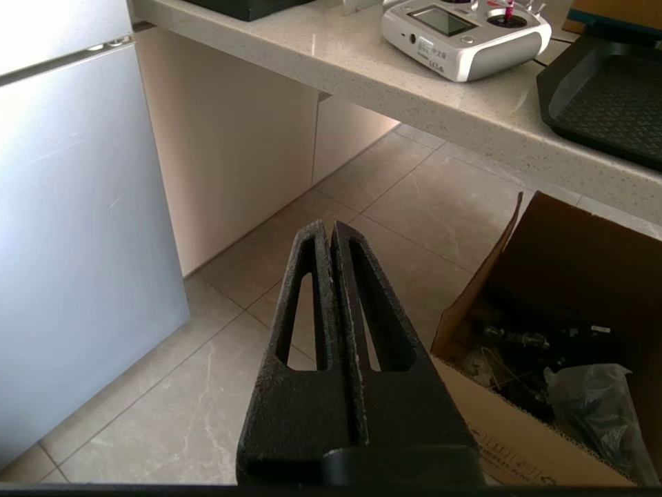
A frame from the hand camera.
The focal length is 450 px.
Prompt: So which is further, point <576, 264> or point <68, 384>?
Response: Point <576, 264>

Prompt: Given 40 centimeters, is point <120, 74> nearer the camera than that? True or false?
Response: False

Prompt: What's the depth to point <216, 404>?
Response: Around 111.7 centimeters

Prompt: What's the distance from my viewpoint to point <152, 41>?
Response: Around 82.5 centimeters

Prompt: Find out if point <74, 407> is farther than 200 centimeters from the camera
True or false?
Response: False

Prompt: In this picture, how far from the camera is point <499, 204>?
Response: Around 186.3 centimeters

